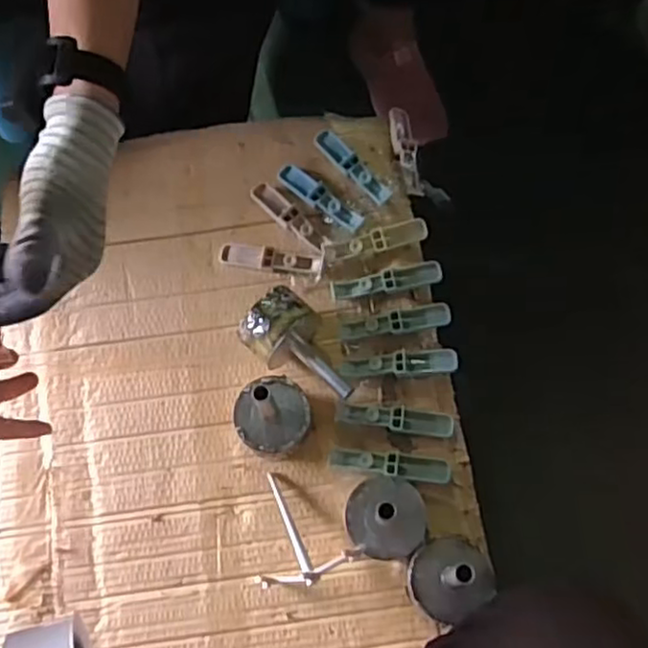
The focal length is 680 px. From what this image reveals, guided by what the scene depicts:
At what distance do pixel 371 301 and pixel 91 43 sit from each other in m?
0.311

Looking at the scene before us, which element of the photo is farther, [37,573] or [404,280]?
[404,280]

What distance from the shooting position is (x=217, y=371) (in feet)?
2.006

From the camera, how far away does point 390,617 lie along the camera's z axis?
53.5cm

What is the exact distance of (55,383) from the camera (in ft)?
1.995

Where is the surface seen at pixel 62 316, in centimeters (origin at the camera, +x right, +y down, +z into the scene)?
(-24.4, -0.7, 63.2)

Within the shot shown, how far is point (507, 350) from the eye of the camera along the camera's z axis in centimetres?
114.1

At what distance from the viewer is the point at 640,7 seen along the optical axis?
1234mm

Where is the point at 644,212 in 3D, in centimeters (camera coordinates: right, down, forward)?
(62.0, -21.6, 130.5)

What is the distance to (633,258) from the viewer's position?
135.3 cm

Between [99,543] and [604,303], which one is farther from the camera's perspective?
[604,303]

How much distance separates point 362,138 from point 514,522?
66.6 cm

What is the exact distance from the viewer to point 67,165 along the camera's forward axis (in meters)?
0.457

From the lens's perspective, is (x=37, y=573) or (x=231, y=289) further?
(x=231, y=289)

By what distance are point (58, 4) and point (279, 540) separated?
44.8 cm

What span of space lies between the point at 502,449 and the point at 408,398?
581mm

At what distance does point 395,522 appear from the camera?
1.697 feet

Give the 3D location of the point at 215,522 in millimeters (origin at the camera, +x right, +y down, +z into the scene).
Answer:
(-91, 166, 563)

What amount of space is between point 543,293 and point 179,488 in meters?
0.748

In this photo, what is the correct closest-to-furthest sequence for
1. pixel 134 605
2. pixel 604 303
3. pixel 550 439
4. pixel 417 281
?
pixel 134 605, pixel 417 281, pixel 550 439, pixel 604 303

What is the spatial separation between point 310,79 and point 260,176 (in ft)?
1.532

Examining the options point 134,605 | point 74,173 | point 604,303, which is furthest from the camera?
point 604,303

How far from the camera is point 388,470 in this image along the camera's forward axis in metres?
0.560
